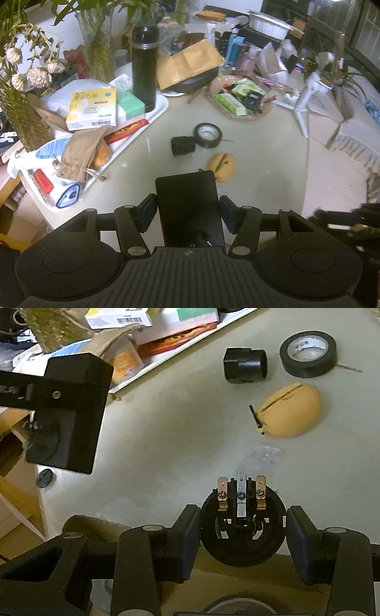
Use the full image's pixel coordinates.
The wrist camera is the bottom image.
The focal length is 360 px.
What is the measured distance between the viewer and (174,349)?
20.15 inches

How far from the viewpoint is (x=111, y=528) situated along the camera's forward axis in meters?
0.305

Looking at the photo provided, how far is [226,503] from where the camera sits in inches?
5.62

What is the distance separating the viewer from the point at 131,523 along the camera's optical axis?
0.393m

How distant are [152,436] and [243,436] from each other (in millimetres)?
119

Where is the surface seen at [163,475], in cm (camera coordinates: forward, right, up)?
(41.3, -3.0, -1.6)

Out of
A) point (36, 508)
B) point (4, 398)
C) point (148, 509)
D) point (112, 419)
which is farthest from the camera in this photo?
point (36, 508)

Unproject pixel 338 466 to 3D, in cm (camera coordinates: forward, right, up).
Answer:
(33.7, 14.3, -0.6)

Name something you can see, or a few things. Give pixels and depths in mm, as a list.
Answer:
- tape roll [308, 353]: 432 mm
- box [71, 412]: 218 mm
- cylinder [245, 365]: 418 mm

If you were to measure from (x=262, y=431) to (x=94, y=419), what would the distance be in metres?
0.200

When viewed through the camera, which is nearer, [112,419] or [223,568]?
[223,568]

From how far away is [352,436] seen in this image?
348 millimetres

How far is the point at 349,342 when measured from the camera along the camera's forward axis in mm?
423

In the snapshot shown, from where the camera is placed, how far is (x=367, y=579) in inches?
2.72

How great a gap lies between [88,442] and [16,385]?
0.223 feet

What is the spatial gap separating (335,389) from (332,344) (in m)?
0.062

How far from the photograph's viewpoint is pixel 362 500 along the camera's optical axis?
1.010 ft

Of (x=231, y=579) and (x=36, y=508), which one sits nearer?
(x=231, y=579)
